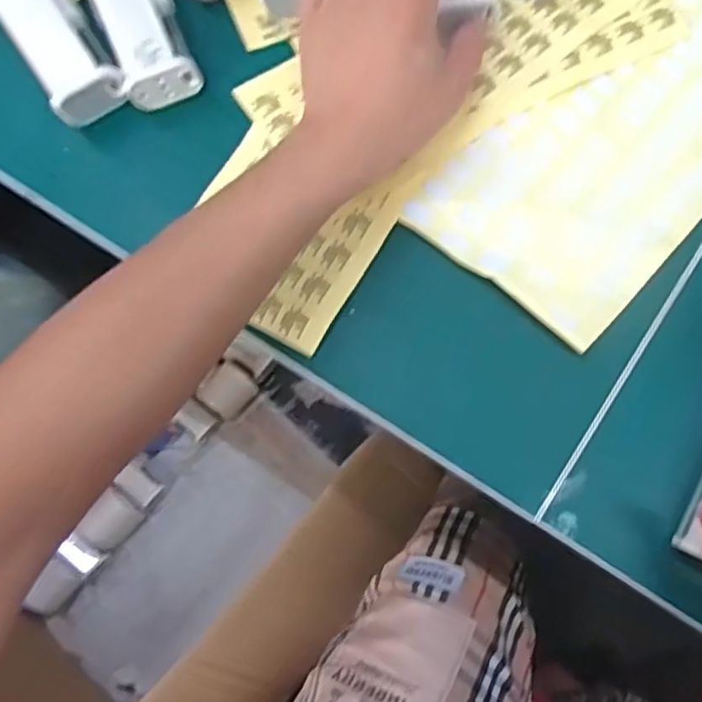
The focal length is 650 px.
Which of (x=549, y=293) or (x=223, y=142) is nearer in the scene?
(x=549, y=293)

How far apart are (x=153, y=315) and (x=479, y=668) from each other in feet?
1.222

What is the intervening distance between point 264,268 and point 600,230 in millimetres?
181

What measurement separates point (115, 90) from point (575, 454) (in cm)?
33.0

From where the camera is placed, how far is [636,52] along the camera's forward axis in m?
0.380

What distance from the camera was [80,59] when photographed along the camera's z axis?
1.312 feet

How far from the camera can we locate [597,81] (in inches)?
14.84

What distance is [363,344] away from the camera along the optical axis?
359 millimetres

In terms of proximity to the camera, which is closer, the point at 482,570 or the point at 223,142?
the point at 223,142

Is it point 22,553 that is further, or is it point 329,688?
point 329,688

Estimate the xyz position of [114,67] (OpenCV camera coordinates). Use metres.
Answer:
(-0.127, -0.156, 0.402)

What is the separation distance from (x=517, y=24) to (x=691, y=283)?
7.44 inches

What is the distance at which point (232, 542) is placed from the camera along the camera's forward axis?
2.862 ft

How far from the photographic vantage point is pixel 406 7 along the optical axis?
1.100 feet

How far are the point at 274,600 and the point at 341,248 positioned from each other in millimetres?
399

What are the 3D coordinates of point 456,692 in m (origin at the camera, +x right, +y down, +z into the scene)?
(0.081, 0.258, 0.471)

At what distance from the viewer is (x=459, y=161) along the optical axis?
0.372 m

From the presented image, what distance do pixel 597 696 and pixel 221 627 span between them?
37.7cm

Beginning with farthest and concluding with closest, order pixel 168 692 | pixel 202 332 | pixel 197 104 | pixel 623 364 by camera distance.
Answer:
pixel 168 692 > pixel 197 104 > pixel 623 364 > pixel 202 332

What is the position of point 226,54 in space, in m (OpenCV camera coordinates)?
(-0.070, -0.176, 0.422)

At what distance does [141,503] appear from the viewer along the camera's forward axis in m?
0.869

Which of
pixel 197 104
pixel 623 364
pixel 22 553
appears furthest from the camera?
pixel 197 104

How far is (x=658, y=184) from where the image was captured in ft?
1.156
